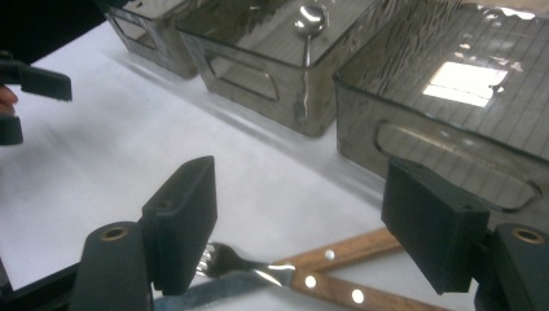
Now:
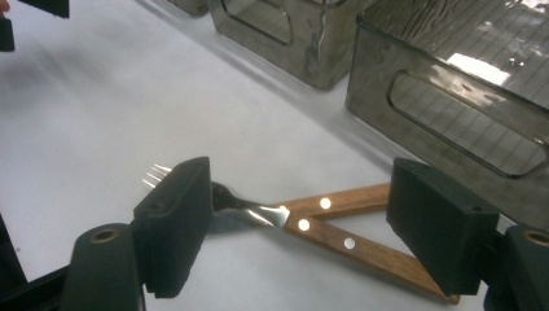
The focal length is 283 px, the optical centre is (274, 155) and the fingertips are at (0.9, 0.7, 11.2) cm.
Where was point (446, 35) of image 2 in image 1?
[422, 70]
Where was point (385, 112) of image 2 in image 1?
[375, 154]
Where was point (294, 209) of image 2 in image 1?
[299, 264]
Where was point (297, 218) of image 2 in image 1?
[303, 275]
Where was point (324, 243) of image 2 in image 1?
[333, 299]
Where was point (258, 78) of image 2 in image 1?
[252, 132]
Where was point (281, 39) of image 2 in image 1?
[268, 96]
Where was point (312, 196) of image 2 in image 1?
[316, 248]
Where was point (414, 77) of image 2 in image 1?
[395, 125]
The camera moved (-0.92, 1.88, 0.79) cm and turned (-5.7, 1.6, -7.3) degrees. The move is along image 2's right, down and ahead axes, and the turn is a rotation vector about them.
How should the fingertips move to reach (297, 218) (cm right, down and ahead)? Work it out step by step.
In image 1: (303, 275)
Lens distortion: small
With the camera's turn undone = (303, 275) rotated by (5.7, -1.6, 7.3) degrees = (281, 245)
Parallax in y = 245 - 218 = 27 px
Pixels from centre = 245 - 155 = 90 px
Depth = (focal length * move down - pixels from centre * move ahead) / parallax = (283 * 1.88 - 90 * 0.79) / 27 = (532.04 - 71.1) / 27 = 460.94 / 27 = 17.1 cm
Right of the camera = (x - centre x) * depth / focal length = (297 - 274) * 17.1 / 283 = 1.4 cm
Down from the camera = (y - centre y) * depth / focal length = (218 - 155) * 17.1 / 283 = 3.8 cm
Offset = (right, down, depth) - fingertips = (1.4, 3.8, 17.1) - (0.9, 0.7, 11.2) = (0.5, 3.1, 5.9) cm
Between the fingers? no
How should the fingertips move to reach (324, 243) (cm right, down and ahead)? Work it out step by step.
In image 1: (333, 299)
Lens distortion: small
With the camera's turn undone = (333, 299) rotated by (5.7, -1.6, 7.3) degrees = (306, 270)
Parallax in y = 270 - 243 = 27 px
Pixels from centre = 270 - 155 = 115 px
Depth = (focal length * move down - pixels from centre * move ahead) / parallax = (283 * 1.88 - 115 * 0.79) / 27 = (532.04 - 90.85) / 27 = 441.19 / 27 = 16.3 cm
Right of the camera = (x - centre x) * depth / focal length = (324 - 274) * 16.3 / 283 = 2.9 cm
Down from the camera = (y - centre y) * depth / focal length = (243 - 155) * 16.3 / 283 = 5.1 cm
Offset = (right, down, depth) - fingertips = (2.9, 5.1, 16.3) - (0.9, 0.7, 11.2) = (2.0, 4.4, 5.1) cm
Between the fingers? no
